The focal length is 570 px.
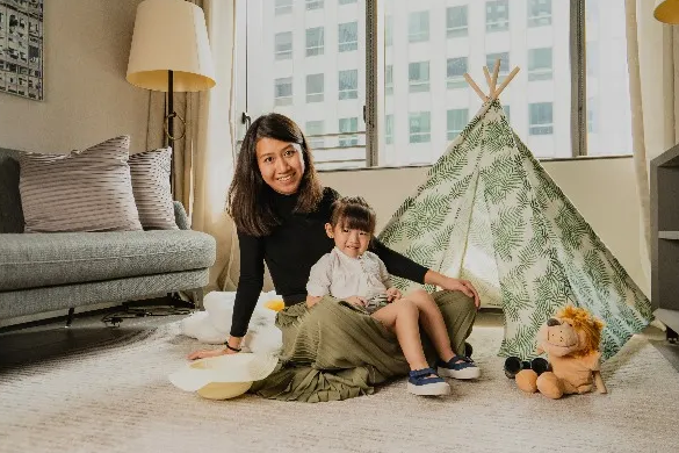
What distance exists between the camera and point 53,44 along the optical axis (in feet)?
9.20

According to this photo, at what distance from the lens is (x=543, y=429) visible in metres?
1.18

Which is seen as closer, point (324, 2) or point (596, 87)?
point (596, 87)

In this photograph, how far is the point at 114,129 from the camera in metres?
3.21

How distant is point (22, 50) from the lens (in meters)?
2.62

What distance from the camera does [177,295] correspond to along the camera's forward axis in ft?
10.3

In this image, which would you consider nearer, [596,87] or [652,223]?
[652,223]

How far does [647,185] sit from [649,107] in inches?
13.7

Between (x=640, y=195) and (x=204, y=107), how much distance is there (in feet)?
7.78

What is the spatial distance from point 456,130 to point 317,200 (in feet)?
6.39

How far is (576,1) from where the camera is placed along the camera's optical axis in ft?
9.67

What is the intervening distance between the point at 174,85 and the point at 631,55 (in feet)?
7.66

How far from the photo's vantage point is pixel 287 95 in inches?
152

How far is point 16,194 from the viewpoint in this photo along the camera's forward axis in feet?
7.50

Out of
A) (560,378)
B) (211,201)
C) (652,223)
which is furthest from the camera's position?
(211,201)

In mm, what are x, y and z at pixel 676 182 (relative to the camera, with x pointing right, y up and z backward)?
(1234, 160, -2080)

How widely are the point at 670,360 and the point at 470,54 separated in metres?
2.14

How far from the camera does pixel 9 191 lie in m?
2.26

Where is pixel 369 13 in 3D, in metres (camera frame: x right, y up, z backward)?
(0.18, 1.28, -3.41)

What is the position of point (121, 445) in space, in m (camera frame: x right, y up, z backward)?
(-0.42, -0.42, -1.10)

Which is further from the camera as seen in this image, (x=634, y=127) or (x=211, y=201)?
(x=211, y=201)

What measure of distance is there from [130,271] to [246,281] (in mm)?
662

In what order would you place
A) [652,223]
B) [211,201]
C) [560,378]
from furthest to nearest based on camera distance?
[211,201] > [652,223] > [560,378]
